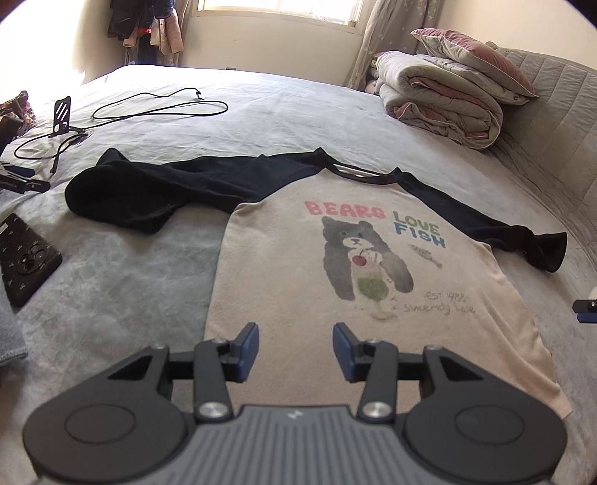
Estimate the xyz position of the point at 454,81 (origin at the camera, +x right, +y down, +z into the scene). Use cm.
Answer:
(58.0, -65.6, 72.7)

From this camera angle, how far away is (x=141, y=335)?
17.6 centimetres

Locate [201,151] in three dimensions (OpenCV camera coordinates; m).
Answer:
(-0.145, -0.175, 0.396)

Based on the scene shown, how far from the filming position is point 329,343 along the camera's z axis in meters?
0.200

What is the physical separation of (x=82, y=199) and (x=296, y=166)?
0.291 metres

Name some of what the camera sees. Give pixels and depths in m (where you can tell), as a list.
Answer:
- small stand (62, 116)
- grey bed (123, 299): 0.192 m
- black cable (149, 108)
- phone (22, 261)
- cream shirt (299, 284): 0.236 m

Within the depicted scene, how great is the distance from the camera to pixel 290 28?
1.675 meters

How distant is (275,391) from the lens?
0.166 m

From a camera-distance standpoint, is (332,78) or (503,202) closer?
(503,202)

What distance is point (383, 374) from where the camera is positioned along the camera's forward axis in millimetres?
79

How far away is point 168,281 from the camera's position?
0.704 feet

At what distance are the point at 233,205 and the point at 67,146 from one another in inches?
15.93

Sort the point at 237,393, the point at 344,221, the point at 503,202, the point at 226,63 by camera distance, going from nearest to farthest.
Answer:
the point at 237,393 < the point at 344,221 < the point at 503,202 < the point at 226,63

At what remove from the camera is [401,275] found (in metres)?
0.267

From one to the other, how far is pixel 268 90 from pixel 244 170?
668 mm

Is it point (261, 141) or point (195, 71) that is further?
point (195, 71)

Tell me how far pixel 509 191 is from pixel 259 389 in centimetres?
80.9

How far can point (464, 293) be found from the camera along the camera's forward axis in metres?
0.264
